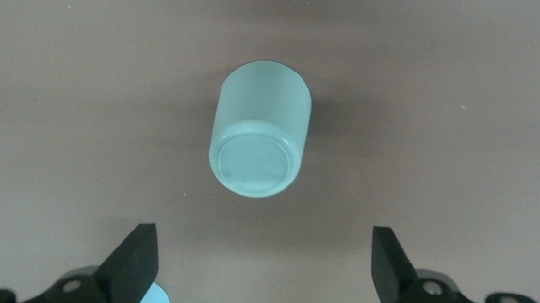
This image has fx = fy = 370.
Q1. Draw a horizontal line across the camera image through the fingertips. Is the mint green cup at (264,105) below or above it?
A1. Above.

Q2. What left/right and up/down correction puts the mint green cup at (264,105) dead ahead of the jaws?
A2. Left: 0.6cm, then up: 4.9cm.

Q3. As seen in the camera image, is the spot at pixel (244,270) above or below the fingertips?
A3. Below.

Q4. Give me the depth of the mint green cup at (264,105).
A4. About 23.0cm.

